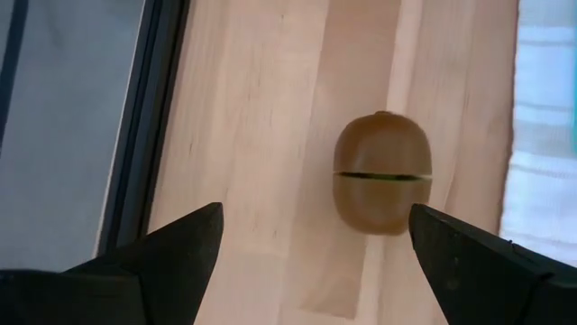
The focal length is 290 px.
measured distance the point at 404,88 to the kiwi at 381,171 ... 0.075 m
camera depth of the kiwi at 381,171 ... 0.136 m
depth at the point at 425,264 ... 0.095 m
the point at 87,271 vs the point at 203,46 nearer ... The point at 87,271
